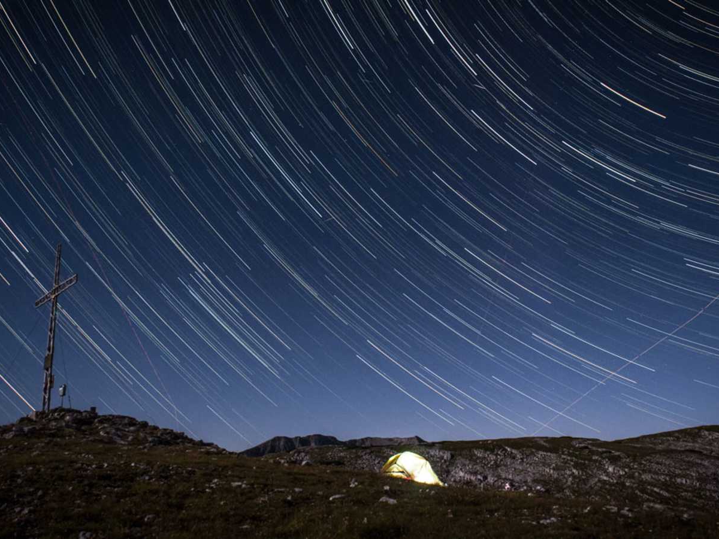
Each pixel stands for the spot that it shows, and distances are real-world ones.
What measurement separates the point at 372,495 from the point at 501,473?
90.4ft

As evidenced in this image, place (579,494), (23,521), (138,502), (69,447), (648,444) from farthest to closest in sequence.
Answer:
(648,444)
(579,494)
(69,447)
(138,502)
(23,521)

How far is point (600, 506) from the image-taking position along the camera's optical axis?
1945 cm

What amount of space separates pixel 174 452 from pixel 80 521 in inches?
678

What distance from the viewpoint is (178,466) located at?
23.7m

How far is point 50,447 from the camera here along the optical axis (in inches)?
1114

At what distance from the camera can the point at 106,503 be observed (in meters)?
16.7

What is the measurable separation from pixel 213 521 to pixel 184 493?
3.83 m

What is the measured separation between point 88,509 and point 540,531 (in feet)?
49.2

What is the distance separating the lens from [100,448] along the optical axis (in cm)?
2952

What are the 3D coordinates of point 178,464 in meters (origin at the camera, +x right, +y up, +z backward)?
(-9.50, -10.34, -24.88)

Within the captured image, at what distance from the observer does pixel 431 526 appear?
1582 cm

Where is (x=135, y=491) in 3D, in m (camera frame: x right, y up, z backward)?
(-8.70, -8.71, -18.38)

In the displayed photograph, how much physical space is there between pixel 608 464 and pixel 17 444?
48.9 meters

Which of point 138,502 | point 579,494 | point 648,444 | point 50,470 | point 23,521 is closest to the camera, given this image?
point 23,521

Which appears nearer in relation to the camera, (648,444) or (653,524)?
(653,524)

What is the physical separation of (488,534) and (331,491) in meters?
7.97

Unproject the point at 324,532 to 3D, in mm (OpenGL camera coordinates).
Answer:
(-1087, -8222, -14691)

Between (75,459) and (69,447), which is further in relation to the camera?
(69,447)

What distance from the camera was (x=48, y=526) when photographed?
1424cm

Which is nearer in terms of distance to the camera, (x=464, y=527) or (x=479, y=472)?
(x=464, y=527)

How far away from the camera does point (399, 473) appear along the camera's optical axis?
32760 mm

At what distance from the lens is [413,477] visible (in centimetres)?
3241
